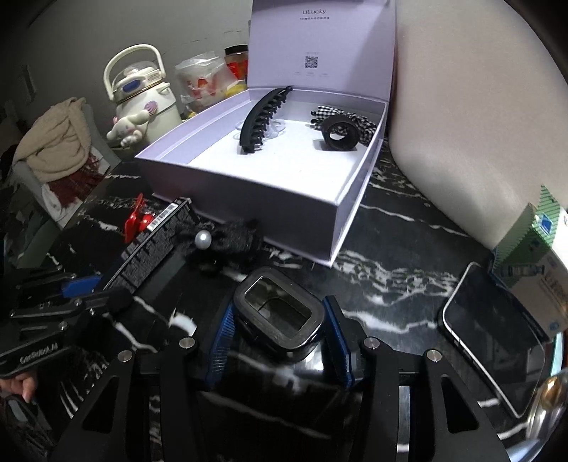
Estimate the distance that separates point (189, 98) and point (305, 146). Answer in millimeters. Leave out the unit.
281
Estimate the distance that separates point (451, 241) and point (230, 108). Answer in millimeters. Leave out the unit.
334
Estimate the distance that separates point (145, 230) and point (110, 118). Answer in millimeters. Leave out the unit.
1032
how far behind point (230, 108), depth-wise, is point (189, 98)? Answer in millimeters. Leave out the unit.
54
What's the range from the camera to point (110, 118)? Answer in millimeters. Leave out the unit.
670
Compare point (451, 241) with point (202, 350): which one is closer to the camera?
point (202, 350)
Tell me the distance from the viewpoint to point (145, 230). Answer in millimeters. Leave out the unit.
158
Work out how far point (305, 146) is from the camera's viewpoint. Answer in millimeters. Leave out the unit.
253
